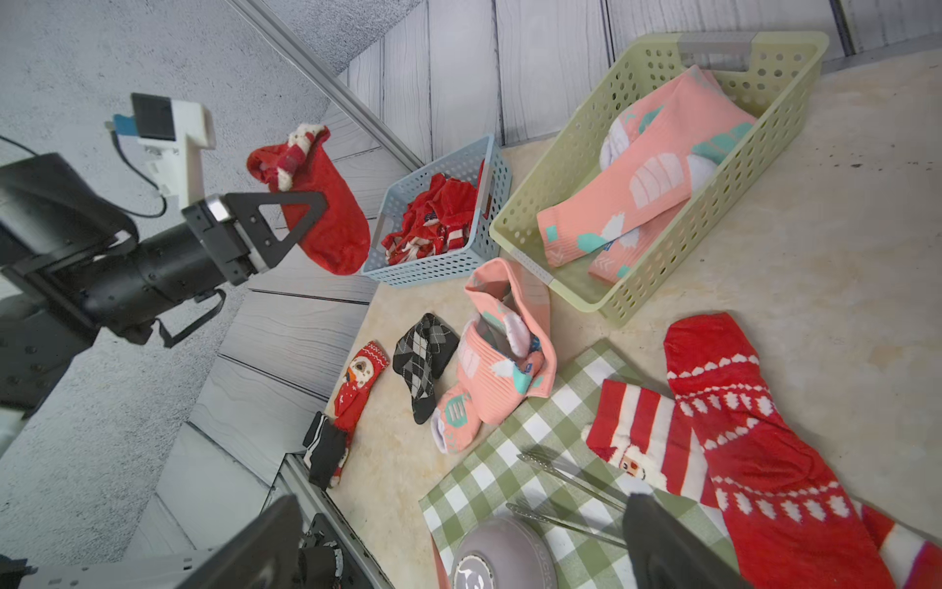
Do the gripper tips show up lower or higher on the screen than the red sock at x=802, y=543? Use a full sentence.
The gripper tips are higher in the image.
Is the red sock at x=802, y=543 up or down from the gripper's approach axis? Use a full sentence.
In the gripper frame, pointing straight at the red sock at x=802, y=543 requires the gripper to move down.
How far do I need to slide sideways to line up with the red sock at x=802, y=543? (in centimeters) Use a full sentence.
Measured left/right from the fingertips, the red sock at x=802, y=543 sits 23.1 centimeters to the right.
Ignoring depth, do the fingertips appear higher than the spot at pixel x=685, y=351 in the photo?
No.
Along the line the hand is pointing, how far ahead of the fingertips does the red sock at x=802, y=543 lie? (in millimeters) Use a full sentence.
Projected onto the approach axis, the distance from the fingertips to the red sock at x=802, y=543 comes to 76 millimeters.
